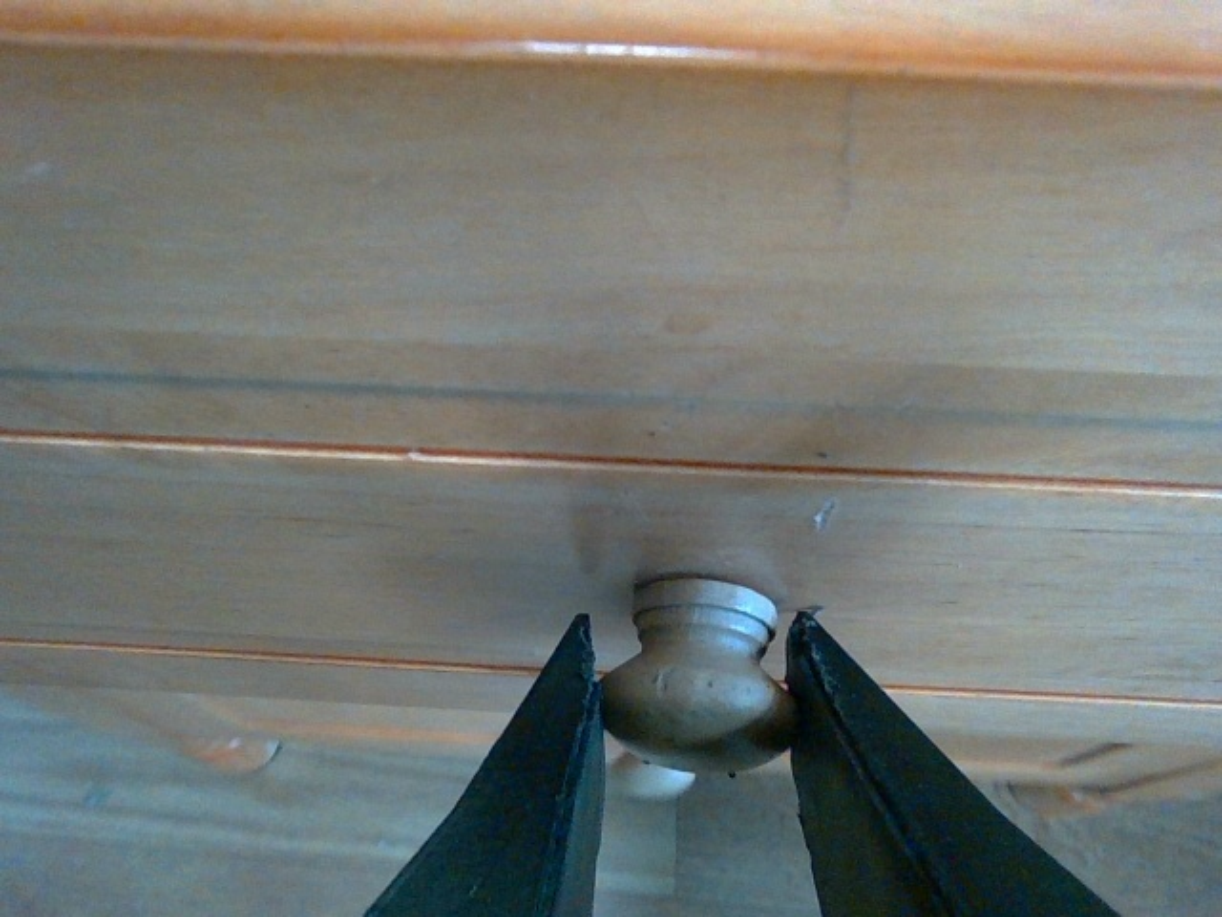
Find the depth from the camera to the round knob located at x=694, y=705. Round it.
approx. 8 cm
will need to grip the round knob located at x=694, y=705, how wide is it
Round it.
approx. 2 cm
